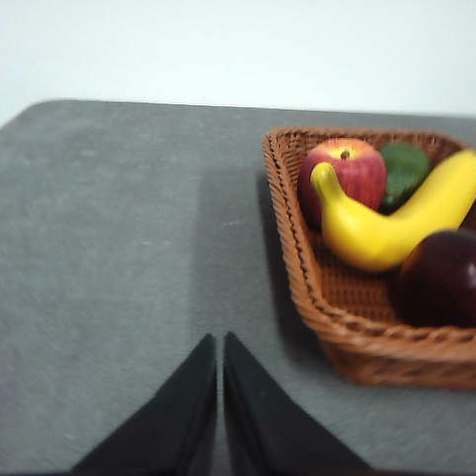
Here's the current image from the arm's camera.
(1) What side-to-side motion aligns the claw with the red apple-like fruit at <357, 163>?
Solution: 10.4 centimeters right
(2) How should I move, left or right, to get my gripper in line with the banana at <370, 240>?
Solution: right
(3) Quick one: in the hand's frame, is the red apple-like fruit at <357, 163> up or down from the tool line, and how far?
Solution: 0.4 centimeters up
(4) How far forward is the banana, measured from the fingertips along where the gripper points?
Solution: 17.3 centimeters
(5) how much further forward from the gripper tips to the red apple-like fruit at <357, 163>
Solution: 24.0 centimeters
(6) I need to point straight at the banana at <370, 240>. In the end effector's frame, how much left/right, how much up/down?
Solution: 9.8 centimeters right and 3.4 centimeters down
